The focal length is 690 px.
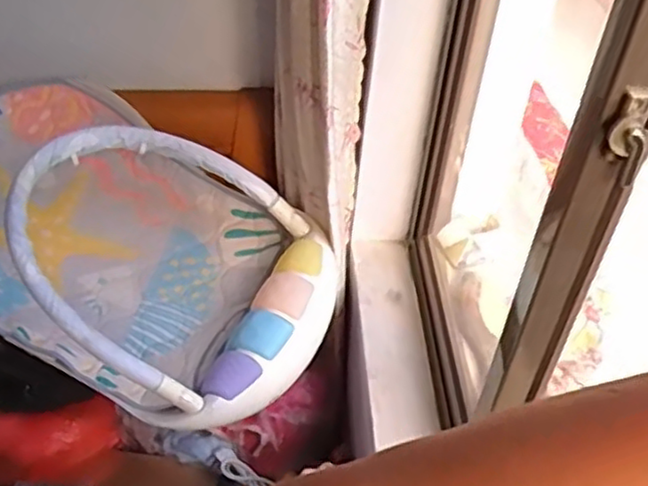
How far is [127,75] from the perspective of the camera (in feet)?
5.021

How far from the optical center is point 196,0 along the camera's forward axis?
4.709ft

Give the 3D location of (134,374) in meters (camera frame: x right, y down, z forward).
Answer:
(-0.302, 0.210, 1.074)

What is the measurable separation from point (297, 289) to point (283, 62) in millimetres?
400

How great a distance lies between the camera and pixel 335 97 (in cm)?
114.9

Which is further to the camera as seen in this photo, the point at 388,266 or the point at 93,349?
the point at 388,266

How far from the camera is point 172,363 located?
129.8 cm

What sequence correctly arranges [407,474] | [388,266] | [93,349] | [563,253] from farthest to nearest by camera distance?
[388,266]
[93,349]
[563,253]
[407,474]

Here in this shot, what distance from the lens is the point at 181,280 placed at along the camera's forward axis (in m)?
1.395

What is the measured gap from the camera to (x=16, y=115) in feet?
4.470

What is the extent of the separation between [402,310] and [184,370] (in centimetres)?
42.7

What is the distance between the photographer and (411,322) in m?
1.312

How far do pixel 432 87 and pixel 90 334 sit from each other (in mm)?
708

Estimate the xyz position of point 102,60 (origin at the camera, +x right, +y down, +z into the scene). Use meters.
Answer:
(-0.483, -0.398, 1.478)

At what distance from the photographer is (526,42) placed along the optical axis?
1181 mm

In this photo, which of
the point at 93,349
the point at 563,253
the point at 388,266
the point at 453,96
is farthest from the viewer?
the point at 388,266

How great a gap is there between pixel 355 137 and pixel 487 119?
0.758ft

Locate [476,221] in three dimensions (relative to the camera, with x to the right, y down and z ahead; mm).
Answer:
(292, -41, 1376)

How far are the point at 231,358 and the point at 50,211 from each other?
50.5 centimetres

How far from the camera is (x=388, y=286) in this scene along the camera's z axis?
1324 millimetres

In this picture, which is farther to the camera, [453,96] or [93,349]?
[453,96]

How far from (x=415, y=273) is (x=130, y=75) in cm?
77.2

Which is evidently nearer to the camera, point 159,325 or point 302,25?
point 302,25
